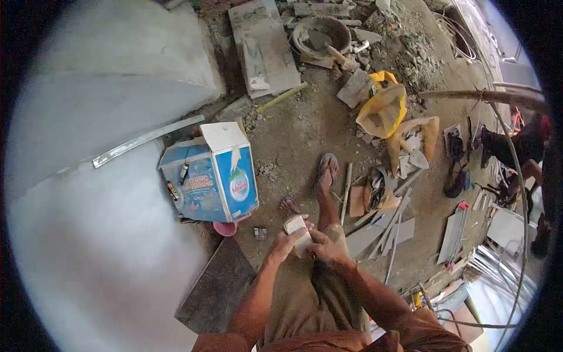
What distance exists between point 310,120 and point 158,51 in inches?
29.14

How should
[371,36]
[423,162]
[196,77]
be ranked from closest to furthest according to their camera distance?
[196,77], [371,36], [423,162]

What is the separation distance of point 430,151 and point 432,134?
0.136 m

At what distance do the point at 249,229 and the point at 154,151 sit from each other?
751mm

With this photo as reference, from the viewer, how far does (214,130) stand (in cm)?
69.7

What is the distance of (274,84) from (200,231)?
0.902 meters

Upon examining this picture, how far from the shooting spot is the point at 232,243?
1.104m

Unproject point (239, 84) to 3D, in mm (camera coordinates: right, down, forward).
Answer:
(-216, -509, 827)

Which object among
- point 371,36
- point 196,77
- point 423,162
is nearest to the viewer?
point 196,77

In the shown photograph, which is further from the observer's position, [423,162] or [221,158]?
[423,162]

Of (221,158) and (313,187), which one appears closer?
(221,158)

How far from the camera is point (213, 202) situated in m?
0.709

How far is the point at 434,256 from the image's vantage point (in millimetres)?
1091

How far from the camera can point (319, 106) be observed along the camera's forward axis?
83.6 cm

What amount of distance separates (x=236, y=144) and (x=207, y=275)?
72.5cm

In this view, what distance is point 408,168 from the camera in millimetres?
854

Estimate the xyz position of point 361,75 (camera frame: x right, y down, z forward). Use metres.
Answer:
(0.389, -0.507, 0.690)

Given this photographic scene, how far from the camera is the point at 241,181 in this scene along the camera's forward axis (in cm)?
80.4

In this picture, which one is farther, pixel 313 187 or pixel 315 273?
pixel 313 187

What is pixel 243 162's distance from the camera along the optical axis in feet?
2.755

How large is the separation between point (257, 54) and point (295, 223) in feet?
2.527

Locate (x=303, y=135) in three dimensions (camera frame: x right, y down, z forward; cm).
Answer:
(11.8, -23.7, 89.5)

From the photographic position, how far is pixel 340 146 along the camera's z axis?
0.895 metres
